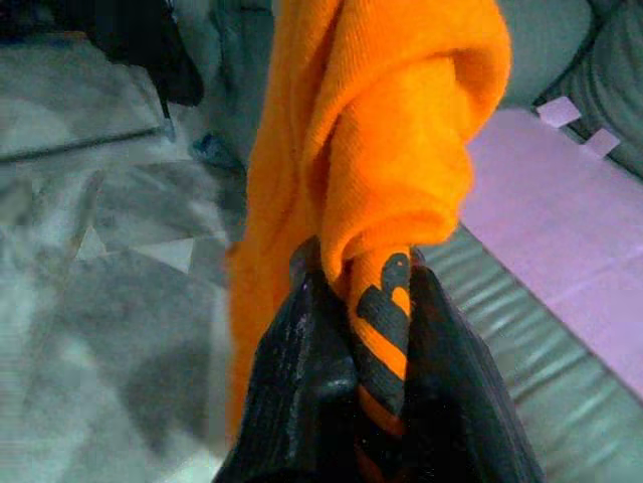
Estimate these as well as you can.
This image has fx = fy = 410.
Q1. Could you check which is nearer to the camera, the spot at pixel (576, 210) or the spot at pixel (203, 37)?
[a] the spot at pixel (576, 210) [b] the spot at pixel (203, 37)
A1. a

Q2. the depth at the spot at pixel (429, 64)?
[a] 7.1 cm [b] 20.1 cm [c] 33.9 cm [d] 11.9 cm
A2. a

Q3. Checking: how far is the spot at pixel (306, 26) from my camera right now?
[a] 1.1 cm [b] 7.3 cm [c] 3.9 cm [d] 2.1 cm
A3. b

